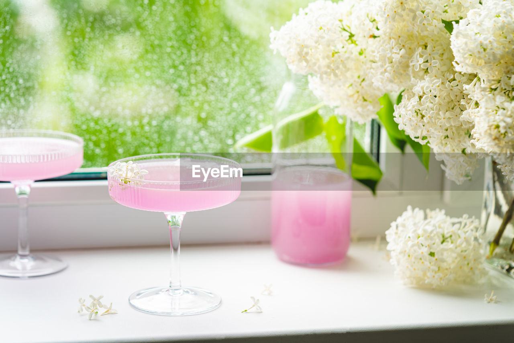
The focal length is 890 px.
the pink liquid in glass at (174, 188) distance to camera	707 mm.
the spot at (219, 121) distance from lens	955 mm.
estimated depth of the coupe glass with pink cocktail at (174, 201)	714 mm.
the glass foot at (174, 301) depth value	766 mm.
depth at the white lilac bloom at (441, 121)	699 mm.
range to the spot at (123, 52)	919 mm.
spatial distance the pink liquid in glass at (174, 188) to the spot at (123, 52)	263 mm.
